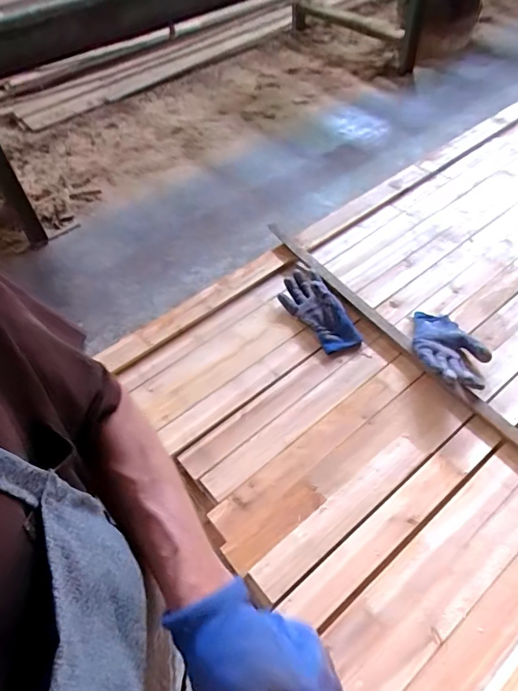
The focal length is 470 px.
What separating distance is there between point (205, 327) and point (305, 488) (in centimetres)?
42.0

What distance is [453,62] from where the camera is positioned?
6.825ft

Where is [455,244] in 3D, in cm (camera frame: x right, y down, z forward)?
(48.0, -24.7, 113.8)

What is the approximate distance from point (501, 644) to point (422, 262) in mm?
760

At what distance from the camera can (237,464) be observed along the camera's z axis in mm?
815

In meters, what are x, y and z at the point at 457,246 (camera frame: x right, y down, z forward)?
(0.482, -0.240, 1.128)

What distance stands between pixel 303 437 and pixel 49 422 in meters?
0.571

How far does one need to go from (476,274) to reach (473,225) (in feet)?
0.557

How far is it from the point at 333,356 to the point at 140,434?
0.587 m

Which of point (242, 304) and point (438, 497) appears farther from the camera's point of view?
point (242, 304)

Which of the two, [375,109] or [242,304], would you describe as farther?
[375,109]

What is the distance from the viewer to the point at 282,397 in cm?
89.4

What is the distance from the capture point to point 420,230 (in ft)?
3.738

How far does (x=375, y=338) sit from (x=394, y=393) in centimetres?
12.8

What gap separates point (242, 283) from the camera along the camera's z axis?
1.071 m

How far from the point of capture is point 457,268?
1.078 meters

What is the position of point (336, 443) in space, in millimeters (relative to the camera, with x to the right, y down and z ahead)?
(138, 174, 828)

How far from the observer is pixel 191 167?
8.805 feet

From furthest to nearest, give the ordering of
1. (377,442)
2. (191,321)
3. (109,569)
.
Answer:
(191,321), (377,442), (109,569)

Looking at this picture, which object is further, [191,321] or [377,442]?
[191,321]

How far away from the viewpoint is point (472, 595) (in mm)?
672

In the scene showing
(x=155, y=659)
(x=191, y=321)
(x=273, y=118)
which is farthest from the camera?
(x=273, y=118)

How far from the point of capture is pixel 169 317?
1.047 metres
